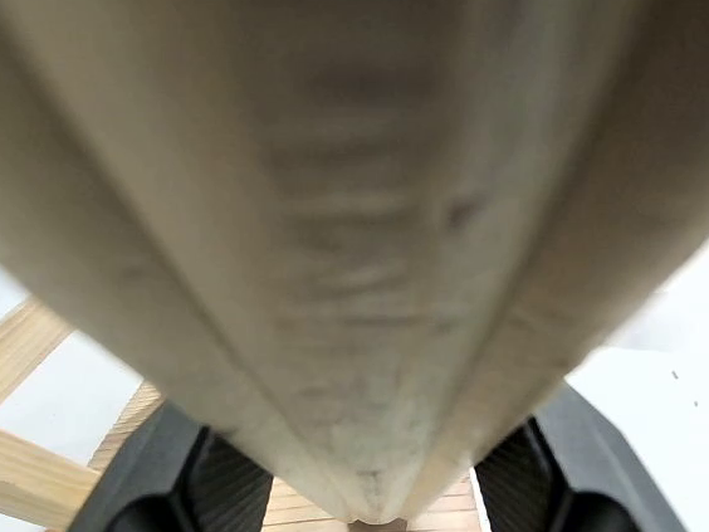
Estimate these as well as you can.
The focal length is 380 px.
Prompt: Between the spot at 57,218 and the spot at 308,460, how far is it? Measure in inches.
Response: 2.1 in

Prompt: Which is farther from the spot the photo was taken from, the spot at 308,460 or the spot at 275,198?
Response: the spot at 308,460

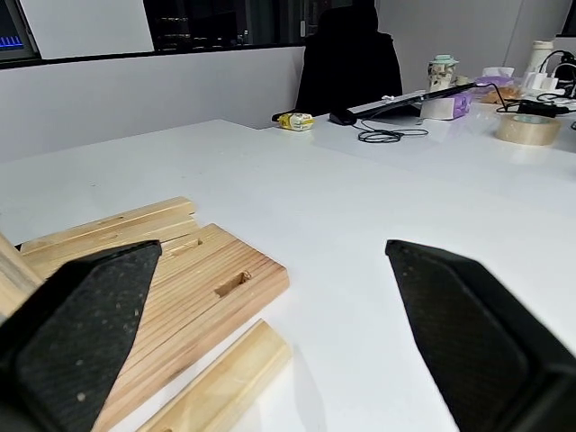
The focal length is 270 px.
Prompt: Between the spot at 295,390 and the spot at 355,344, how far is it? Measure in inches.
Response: 2.3 in

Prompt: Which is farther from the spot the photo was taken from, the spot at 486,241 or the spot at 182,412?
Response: the spot at 486,241

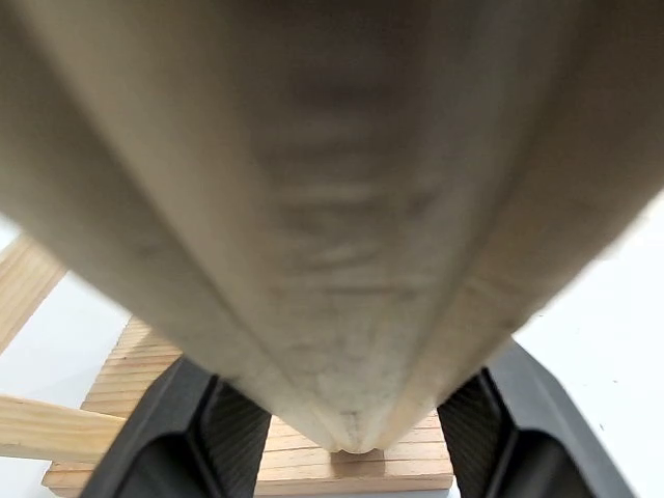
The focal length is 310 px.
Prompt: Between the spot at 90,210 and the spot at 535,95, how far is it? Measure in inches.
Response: 2.1 in

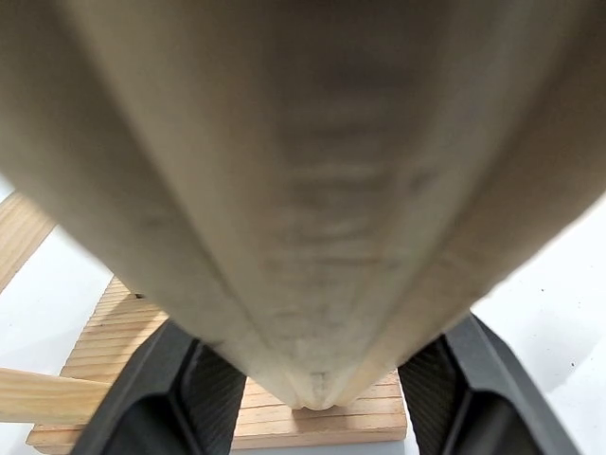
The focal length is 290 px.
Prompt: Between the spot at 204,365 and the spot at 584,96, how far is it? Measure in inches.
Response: 3.0 in

